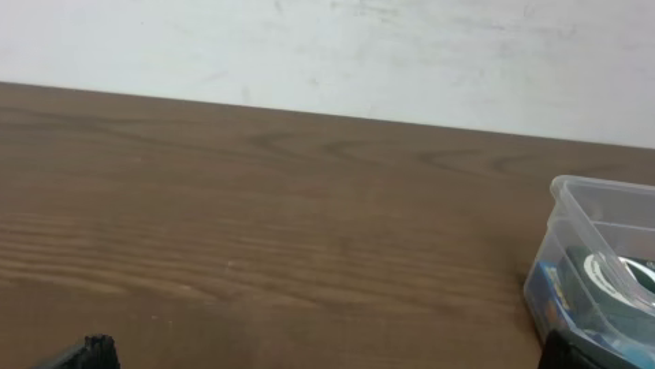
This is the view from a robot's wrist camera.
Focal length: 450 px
**Question:** Which one's nearer, the point at <434, 315> or the point at <218, 86>? Tell me briefly.
**Answer:** The point at <434, 315>, by the look of it.

**Question:** Estimate the camera's range to the point at <525, 70>. Tell me briefly.
**Answer:** Looks like 23.0 inches.

**Question:** Can you estimate how far the point at <596, 252> is from the point at <525, 70>? Tell me briefly.
**Answer:** Somewhere around 15.2 inches.

**Question:** Guess how far the point at <345, 168> is from the lens. Tell me briefly.
**Answer:** Estimated at 19.3 inches.

**Question:** depth from camera for the point at <324, 26>
Tell me briefly.
**Answer:** Maybe 21.6 inches.

